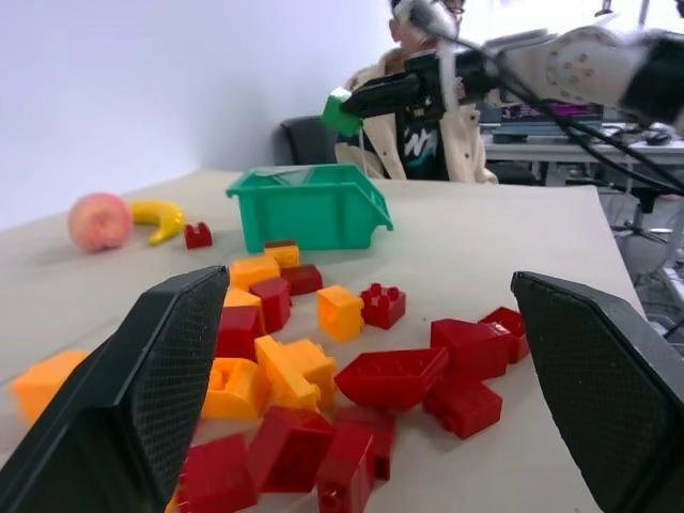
[request] For this image, determine the depth of point [642, 111]. Answer in a sentence.
[reply] The z-distance from the camera to point [642, 111] is 31.0 centimeters.
[request] Say the depth of point [185, 402]. Answer in a sentence.
[reply] The range from the camera to point [185, 402] is 7.3 centimeters.
[request] how far between point [423, 420] and point [160, 468]
Answer in a sentence.
[reply] The estimated distance from point [160, 468] to point [423, 420] is 19.6 centimeters.
[request] what depth is point [312, 306] at
Answer in a sentence.
[reply] In this image, the depth of point [312, 306] is roughly 36.6 centimeters.
[request] the camera and point [160, 468] less than 5 centimeters apart?
[reply] No
[request] How far off is point [438, 426] from whoever took this picture? Answer in a sentence.
[reply] From where the picture was taken, point [438, 426] is about 23.1 centimeters away.
